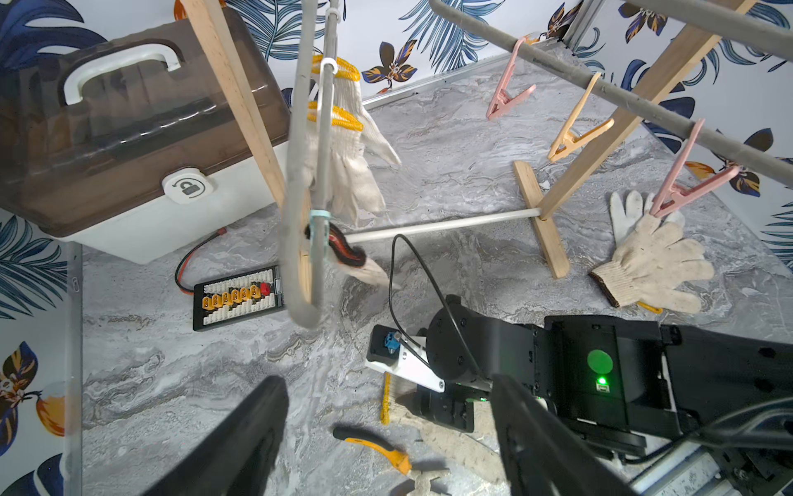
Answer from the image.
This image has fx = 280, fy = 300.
Work out where to send the fingers, relative to themselves, to reach the brown-lidded box near <128, 128>. Answer in m. Round it. Return JSON. Use signs: + is right and up and forward. Answer: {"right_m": -0.29, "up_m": 0.05, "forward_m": 0.26}
Compared with the jaws, is the connector board near <238, 296> on the left or the right? Return JSON. Answer: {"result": "left"}
How far forward until the jaws are level with the connector board near <238, 296>, in m? Round it. Return JSON. Answer: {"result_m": 0.28}
